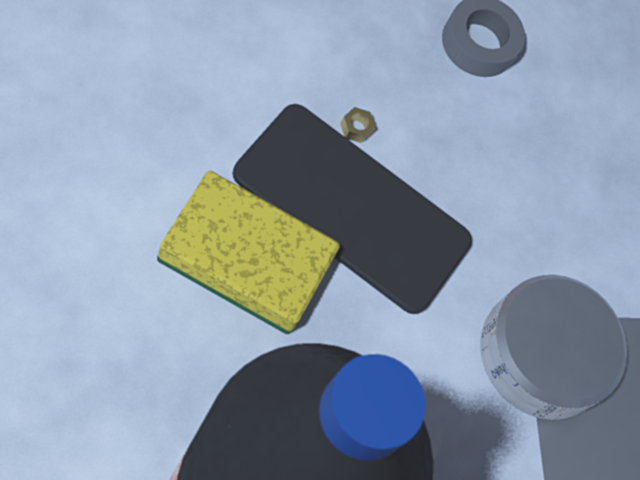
The direct distance between the sponge at pixel (247, 252) and the can at pixel (553, 347) works out to 19.2 centimeters.
The distance from the camera to the nut at pixel (361, 118) is 75.3 centimeters.
For the can at pixel (553, 347) versus point (601, 169), the deeper object is point (601, 169).
Seen from the camera, the sponge at pixel (247, 252) lies at a depth of 67.4 centimeters.
